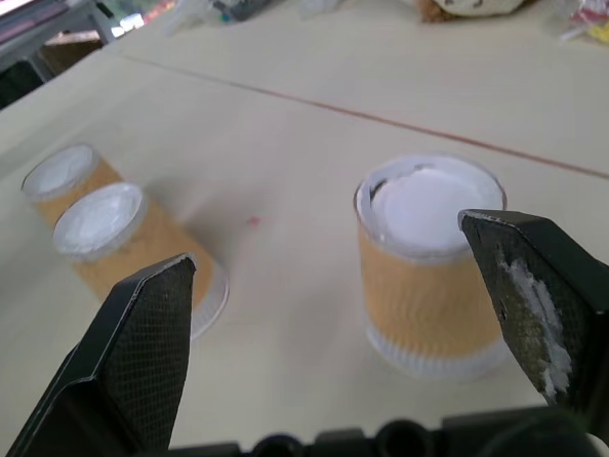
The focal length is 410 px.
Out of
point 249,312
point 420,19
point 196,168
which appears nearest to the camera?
point 249,312

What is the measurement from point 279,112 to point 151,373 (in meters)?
0.318

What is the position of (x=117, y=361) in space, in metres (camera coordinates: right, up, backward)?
(-0.030, -0.021, -0.063)

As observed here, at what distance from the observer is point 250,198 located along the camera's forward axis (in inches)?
11.39

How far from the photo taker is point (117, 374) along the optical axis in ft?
0.205

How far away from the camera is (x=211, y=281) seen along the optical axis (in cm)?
24.2

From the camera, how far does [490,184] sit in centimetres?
14.3

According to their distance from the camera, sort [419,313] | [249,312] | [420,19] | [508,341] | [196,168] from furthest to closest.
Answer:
1. [420,19]
2. [196,168]
3. [249,312]
4. [419,313]
5. [508,341]

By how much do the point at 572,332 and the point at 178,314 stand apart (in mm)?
74

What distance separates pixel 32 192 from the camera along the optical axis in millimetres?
233

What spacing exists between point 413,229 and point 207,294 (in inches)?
5.56

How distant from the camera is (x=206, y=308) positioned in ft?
0.756

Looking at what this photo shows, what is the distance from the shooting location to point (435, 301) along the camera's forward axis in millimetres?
143

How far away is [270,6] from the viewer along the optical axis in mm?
566

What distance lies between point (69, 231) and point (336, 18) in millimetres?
422

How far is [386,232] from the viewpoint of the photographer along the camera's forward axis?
142 mm

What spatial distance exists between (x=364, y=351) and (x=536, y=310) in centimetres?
13.0

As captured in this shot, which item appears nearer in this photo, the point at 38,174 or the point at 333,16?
the point at 38,174

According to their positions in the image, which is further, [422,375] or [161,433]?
[422,375]

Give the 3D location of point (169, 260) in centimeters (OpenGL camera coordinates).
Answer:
(-3.2, -0.8, -9.5)

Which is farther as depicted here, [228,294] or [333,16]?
[333,16]

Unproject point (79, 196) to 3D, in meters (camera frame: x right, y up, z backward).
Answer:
(-0.134, 0.019, -0.235)
